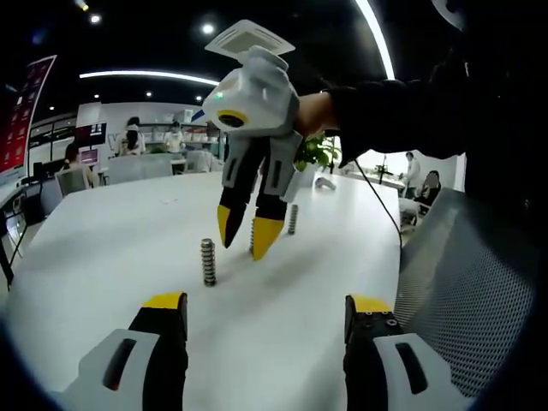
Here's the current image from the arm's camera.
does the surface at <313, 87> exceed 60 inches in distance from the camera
yep

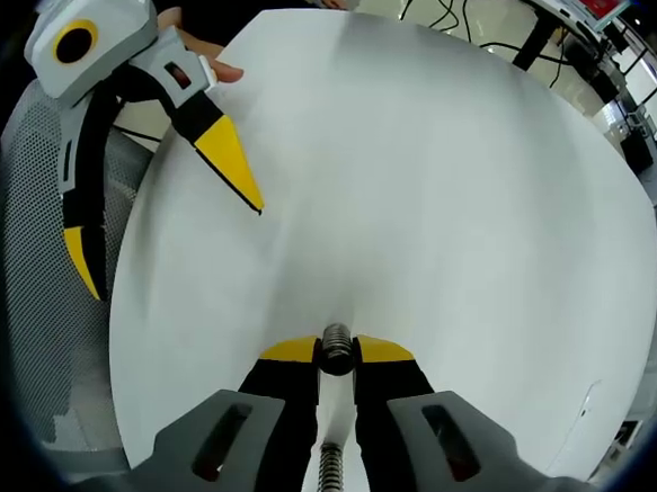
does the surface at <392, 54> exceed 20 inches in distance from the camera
nope

